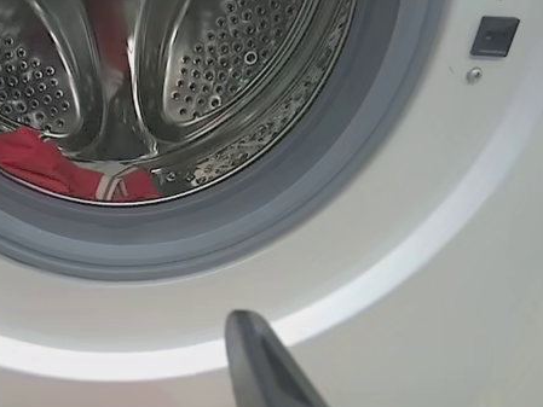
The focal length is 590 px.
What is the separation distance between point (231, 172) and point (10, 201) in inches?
5.77

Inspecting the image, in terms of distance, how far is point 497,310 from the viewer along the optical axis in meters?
0.424

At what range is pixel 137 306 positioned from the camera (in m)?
0.371

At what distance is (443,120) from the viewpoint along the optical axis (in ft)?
1.168

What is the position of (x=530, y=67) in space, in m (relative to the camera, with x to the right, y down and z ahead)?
(0.126, -0.067, 0.346)

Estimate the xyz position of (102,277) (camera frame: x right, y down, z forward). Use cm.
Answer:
(-10.3, 4.5, 35.3)

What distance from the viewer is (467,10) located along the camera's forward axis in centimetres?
33.1

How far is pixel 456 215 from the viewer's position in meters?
0.382

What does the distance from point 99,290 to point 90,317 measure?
2.1cm

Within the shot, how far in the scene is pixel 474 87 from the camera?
1.146ft

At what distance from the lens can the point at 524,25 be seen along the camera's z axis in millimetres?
335

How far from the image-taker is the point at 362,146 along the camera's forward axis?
0.357 m

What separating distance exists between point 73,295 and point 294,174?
153 mm

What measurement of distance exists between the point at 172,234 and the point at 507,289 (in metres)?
0.214

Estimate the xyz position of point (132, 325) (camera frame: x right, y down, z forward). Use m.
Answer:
(-0.089, 0.080, 0.375)

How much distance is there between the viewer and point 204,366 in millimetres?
391
